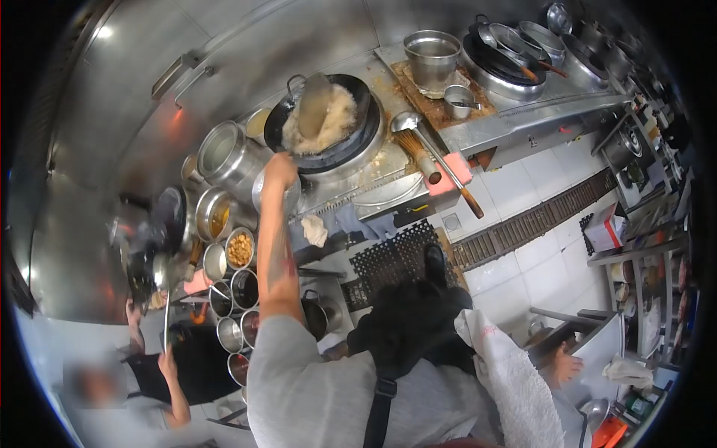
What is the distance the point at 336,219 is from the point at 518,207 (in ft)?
4.46

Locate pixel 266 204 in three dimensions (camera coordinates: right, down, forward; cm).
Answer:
(-17.6, -5.3, 41.5)

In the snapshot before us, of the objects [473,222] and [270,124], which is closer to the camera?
[270,124]

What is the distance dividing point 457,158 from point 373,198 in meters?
0.33

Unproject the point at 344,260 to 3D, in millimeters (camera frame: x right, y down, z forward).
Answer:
(-91, 194, 1575)

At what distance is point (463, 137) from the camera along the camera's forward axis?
2.469 feet

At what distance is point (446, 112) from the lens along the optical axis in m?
0.78

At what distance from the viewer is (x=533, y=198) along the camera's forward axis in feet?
4.32

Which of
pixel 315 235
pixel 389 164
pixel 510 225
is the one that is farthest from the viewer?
pixel 510 225

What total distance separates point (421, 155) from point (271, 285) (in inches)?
24.42

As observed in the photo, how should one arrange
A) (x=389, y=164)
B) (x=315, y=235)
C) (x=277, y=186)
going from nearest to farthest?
(x=277, y=186), (x=315, y=235), (x=389, y=164)

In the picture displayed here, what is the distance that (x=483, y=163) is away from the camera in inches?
42.67

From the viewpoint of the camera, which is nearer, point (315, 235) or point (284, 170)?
point (284, 170)

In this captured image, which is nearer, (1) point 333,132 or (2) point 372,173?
(1) point 333,132

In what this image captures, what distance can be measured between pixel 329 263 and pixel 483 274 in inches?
42.29

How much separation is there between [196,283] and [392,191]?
1023 millimetres

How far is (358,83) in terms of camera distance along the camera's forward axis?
2.585 ft

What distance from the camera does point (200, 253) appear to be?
1.01m

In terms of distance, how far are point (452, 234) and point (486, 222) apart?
0.28 metres

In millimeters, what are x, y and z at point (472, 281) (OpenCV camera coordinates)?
(757, 323, 1348)

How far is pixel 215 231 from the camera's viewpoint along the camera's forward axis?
2.949 feet

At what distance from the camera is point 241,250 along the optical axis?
80.7 cm

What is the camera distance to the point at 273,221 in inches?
16.35
